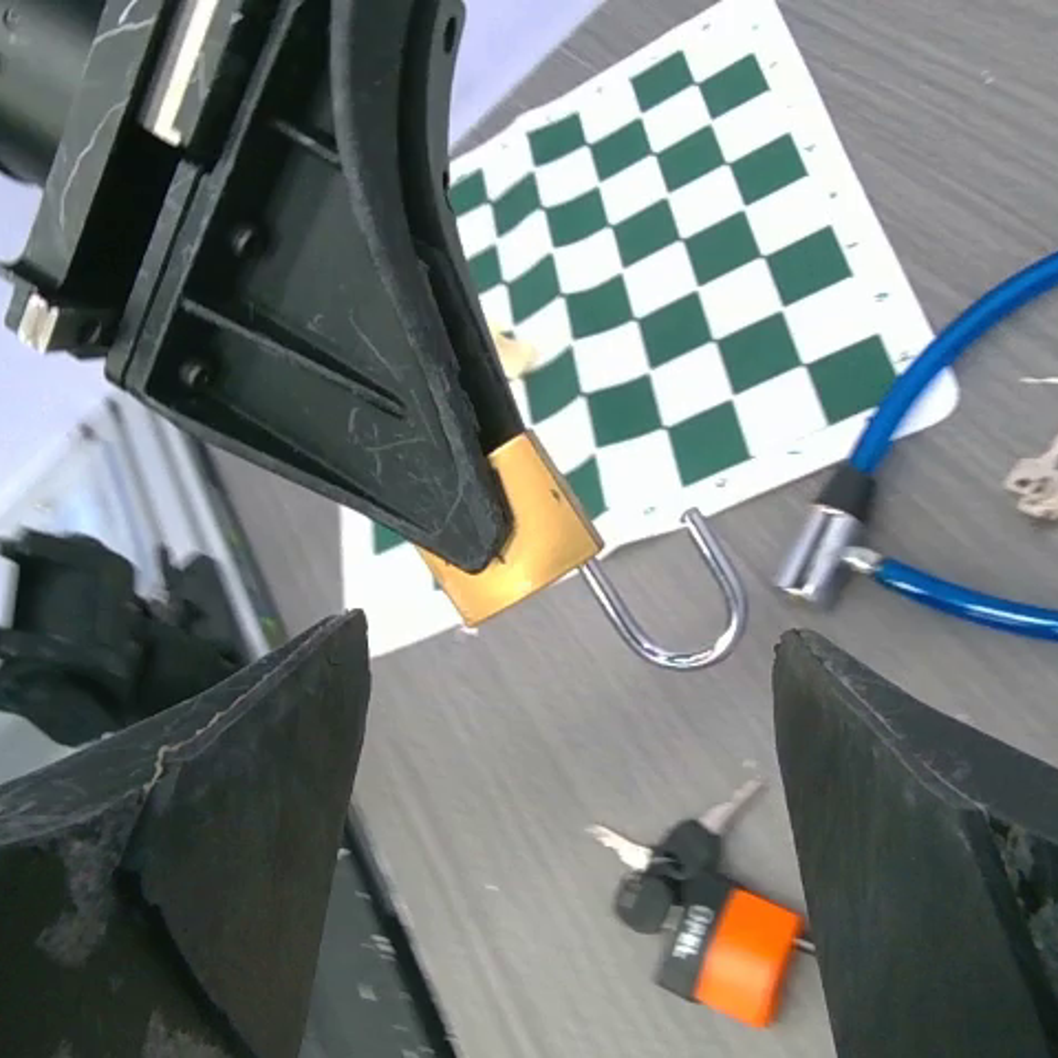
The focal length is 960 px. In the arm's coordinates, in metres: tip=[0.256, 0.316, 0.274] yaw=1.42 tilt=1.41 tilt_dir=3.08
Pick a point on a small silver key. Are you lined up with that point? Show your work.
Small silver key: pixel (1032, 474)
Going straight down, the gripper lands at: (912, 878)
Offset right in the image ≈ 0.073 m
Offset up in the image ≈ 0.147 m
Image right, in the arm's axes = (cos(yaw), sin(yaw)) = (cos(1.42), sin(1.42)) = (0.150, 0.989)
Image up, in the arm's axes = (-sin(yaw), cos(yaw)) = (-0.989, 0.150)
Move = offset right × image right + offset up × image up = 0.073 × (0.150, 0.989) + 0.147 × (-0.989, 0.150) = (-0.134, 0.094) m
Goal = tip + move = (0.256, 0.316) + (-0.134, 0.094) = (0.122, 0.410) m
Distance to move = √((-0.134)² + 0.094²) = 0.164 m
Lined up (within 0.02 m)? 0.164 ≥ 0.02, so no
